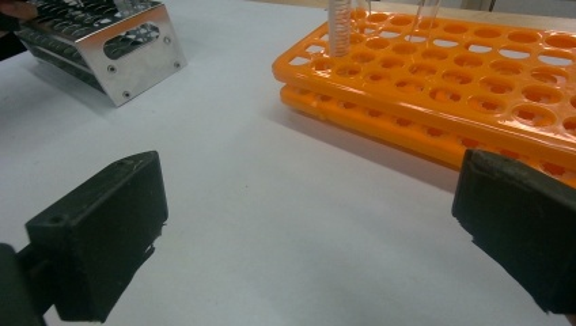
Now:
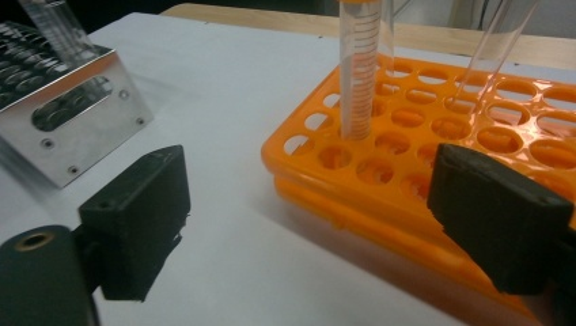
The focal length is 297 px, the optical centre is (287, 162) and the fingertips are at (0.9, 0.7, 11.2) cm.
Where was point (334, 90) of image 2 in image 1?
[325, 32]
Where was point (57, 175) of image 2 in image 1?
[115, 96]
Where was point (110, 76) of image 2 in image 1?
[159, 24]
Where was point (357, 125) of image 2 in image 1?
[340, 47]
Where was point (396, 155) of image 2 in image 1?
[364, 63]
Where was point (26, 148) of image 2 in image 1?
[97, 69]
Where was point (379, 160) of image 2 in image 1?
[353, 65]
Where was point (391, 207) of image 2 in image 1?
[356, 87]
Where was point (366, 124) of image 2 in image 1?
[346, 47]
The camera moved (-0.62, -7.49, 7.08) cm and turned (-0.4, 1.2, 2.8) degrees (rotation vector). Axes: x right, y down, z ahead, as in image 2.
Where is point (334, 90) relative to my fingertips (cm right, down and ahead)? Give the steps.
In image 1: (325, 32)
Lens distortion: small
Without the rotation = (325, 32) rotated by (0.4, -1.2, -2.8) degrees = (312, 28)
Parallax in y = 28 − 90 = -62 px
Pixels from centre = 28 − 162 = -134 px
Depth = (focal length × move down − pixels from centre × move ahead) / parallax = (297 × (-7.49) − (-134) × 7.08) / (-62) = (-2224.53 − (-948.72)) / (-62) = -1275.81 / (-62) = 20.6 cm
Right of the camera = (x − centre x) × depth / focal length = (334 − 287) × 20.6 / 297 = 3.3 cm
Down from the camera = (y − centre y) × depth / focal length = (90 − 162) × 20.6 / 297 = -5.0 cm
From the fingertips = (right, down, depth) − fingertips = (3.3, -5.0, 20.6) − (0.9, 0.7, 11.2) = (2.4, -5.7, 9.4) cm
If I closed now, would that point be between the fingertips? no
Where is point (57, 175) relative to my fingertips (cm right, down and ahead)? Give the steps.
In image 1: (115, 96)
Lens distortion: small
Without the rotation = (115, 96) rotated by (0.4, -1.2, -2.8) degrees = (103, 102)
Parallax in y = 102 − 175 = -73 px
Pixels from centre = 102 − 162 = -60 px
Depth = (focal length × move down − pixels from centre × move ahead) / parallax = (297 × (-7.49) − (-60) × 7.08) / (-73) = (-2224.53 − (-424.8)) / (-73) = -1799.73 / (-73) = 24.7 cm
Right of the camera ≈ -19.4 cm
Down from the camera ≈ 1.1 cm
From the fingertips = (right, down, depth) − fingertips = (-19.4, 1.1, 24.7) − (0.9, 0.7, 11.2) = (-20.3, 0.4, 13.5) cm
If I closed now, would that point be between the fingertips? no
